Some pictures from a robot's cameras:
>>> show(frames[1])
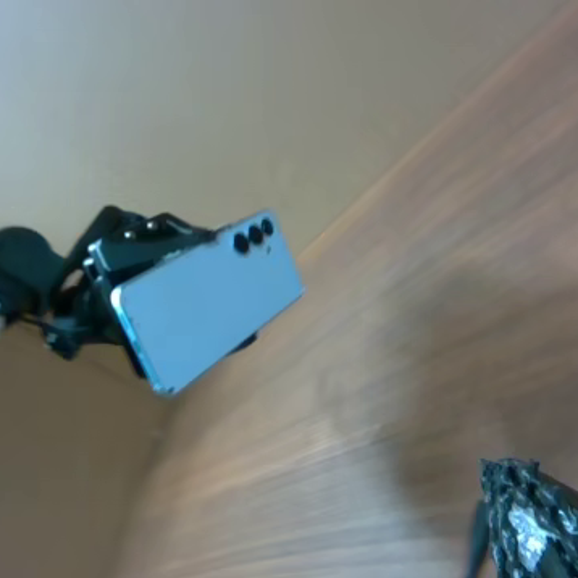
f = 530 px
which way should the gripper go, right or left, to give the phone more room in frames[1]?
Right

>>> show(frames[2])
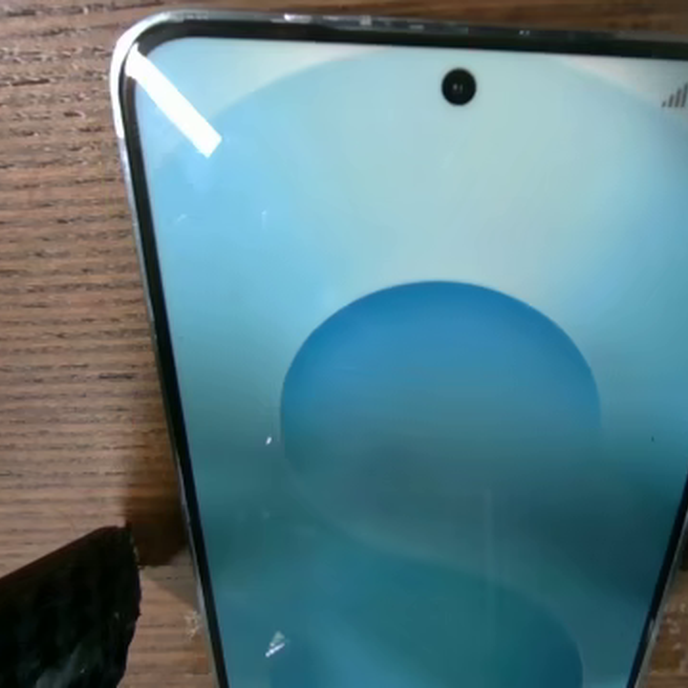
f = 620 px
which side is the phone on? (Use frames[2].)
Right

